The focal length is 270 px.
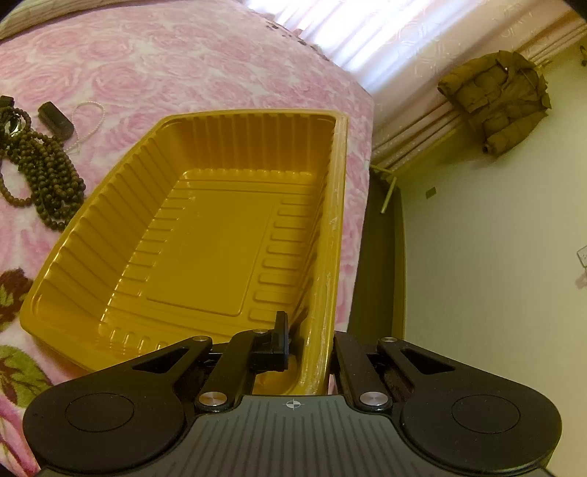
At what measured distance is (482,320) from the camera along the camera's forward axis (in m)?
0.92

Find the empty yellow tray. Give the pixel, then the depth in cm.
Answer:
[206, 235], 21.9 cm

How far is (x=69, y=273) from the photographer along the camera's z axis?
0.473 feet

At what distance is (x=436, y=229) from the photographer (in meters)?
1.49

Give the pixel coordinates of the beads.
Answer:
(48, 176)

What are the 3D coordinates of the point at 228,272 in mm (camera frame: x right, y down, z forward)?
(-47, 14, 198)

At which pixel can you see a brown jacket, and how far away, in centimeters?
(499, 99), 108.5 centimeters

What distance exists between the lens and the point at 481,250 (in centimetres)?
111.5

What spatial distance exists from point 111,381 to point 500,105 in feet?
6.21

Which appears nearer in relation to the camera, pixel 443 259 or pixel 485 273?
pixel 485 273

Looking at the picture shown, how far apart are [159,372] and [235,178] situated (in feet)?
0.73

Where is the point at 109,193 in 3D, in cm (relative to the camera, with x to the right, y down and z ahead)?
(-14.7, -4.8, 17.9)

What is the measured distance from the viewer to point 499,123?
1143 mm

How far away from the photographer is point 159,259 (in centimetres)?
20.5

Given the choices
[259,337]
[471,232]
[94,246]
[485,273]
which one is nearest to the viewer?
[259,337]

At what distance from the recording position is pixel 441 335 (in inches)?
42.21

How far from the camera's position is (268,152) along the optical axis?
0.823 feet

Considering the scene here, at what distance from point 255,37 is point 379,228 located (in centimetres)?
135.5

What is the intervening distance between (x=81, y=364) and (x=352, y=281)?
0.35 m

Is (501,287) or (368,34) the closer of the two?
(501,287)
